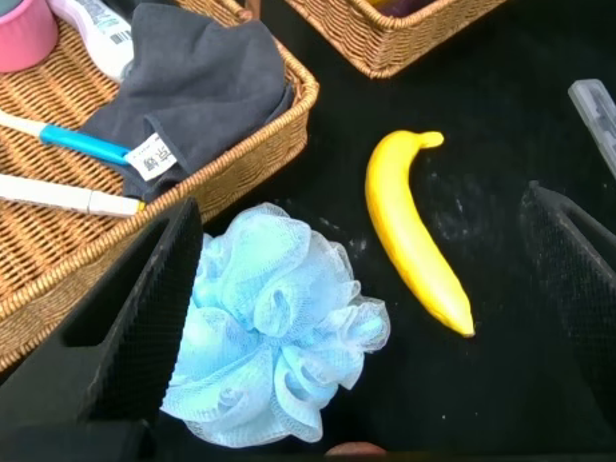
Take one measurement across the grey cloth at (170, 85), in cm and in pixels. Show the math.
Real span ≈ 16.0 cm
Edges: (96, 137), (262, 24)
Span in pixels = √((262 − 96)² + (137 − 24)²) = 201 px
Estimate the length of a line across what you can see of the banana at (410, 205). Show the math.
Real span ≈ 15.5 cm
Edges: (398, 131), (428, 310)
Span in pixels = √((428 − 398)² + (310 − 131)²) = 181 px
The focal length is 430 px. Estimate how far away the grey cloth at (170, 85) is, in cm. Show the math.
Depth = focal length × real span ÷ span in pixels = 430 × 16.0 ÷ 201 = 34.2 cm
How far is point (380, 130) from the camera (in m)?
0.410
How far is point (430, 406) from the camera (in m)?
0.312
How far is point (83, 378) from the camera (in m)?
0.069
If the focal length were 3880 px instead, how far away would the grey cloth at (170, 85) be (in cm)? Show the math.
Depth = focal length × real span ÷ span in pixels = 3880 × 16.0 ÷ 201 = 308.9 cm
